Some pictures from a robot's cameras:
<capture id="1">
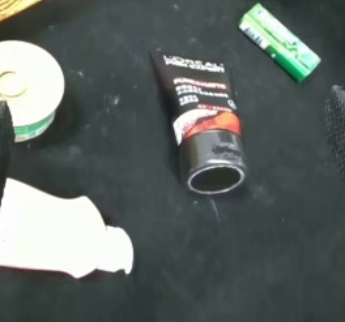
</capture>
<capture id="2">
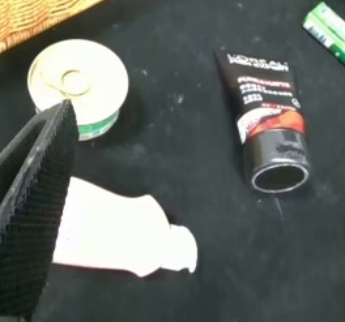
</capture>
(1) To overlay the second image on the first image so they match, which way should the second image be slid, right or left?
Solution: left
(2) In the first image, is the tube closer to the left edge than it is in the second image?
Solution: yes
